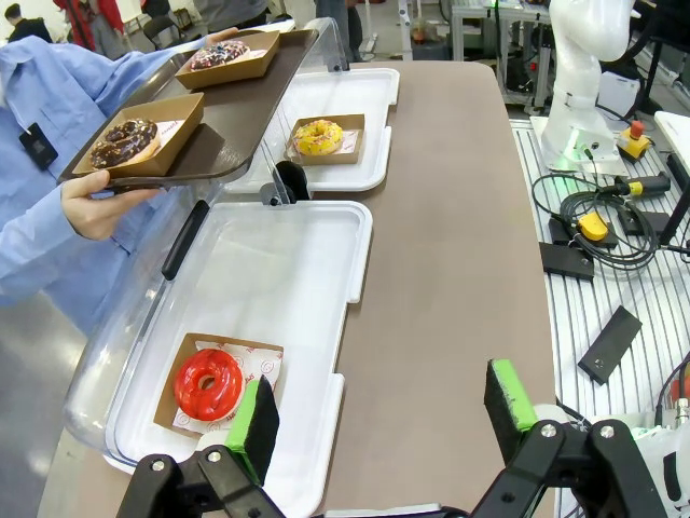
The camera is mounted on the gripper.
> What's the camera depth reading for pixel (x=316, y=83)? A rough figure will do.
About 36 in.
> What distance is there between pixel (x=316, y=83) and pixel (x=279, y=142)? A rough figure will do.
About 11 in.
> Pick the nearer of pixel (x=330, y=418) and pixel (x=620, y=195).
Pixel (x=330, y=418).
